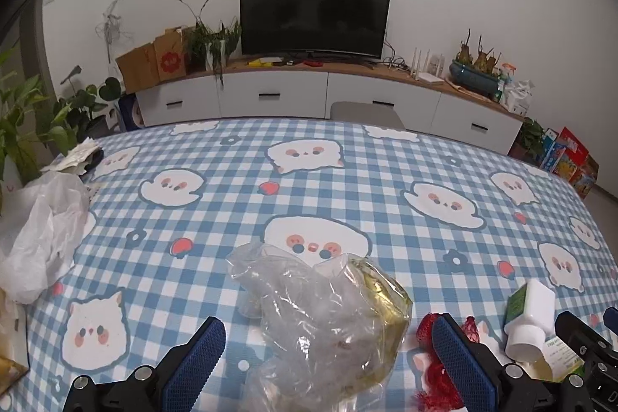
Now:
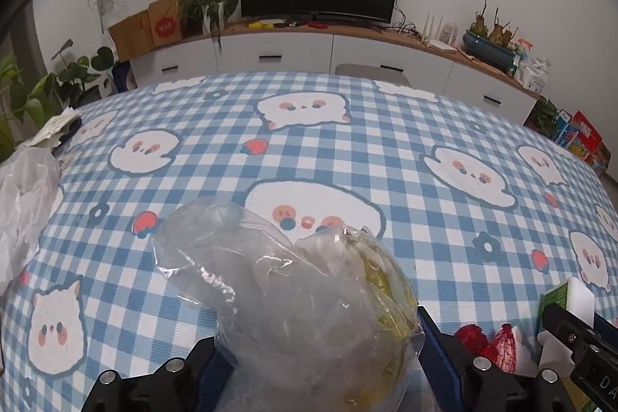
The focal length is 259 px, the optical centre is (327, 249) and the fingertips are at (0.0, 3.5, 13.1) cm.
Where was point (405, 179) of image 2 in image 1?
[387, 212]
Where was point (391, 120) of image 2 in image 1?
[377, 162]
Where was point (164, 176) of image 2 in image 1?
[194, 209]
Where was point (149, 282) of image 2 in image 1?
[189, 292]
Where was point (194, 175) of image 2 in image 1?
[221, 210]
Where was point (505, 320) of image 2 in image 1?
[471, 315]
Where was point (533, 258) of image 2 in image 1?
[499, 268]
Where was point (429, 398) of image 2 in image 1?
[410, 375]
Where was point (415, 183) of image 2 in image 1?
[396, 214]
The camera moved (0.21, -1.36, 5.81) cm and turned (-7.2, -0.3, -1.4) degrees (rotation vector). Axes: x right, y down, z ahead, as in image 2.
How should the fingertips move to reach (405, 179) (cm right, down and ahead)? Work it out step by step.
In image 1: (387, 212)
Lens distortion: too large to triangulate
Depth ≈ 20.7 cm
Right of the camera ≈ 6.6 cm
Down from the camera ≈ -5.9 cm
Offset = (right, down, depth) − fingertips = (6.6, -5.9, 20.7) − (0.0, 3.5, 13.1) = (6.6, -9.4, 7.6) cm
Between the fingers? no
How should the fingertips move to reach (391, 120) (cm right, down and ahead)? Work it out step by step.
In image 1: (377, 162)
Lens distortion: too large to triangulate
Depth ≈ 25.2 cm
Right of the camera ≈ 7.0 cm
Down from the camera ≈ -14.2 cm
Offset = (right, down, depth) − fingertips = (7.0, -14.2, 25.2) − (0.0, 3.5, 13.1) = (7.0, -17.7, 12.1) cm
Between the fingers? no
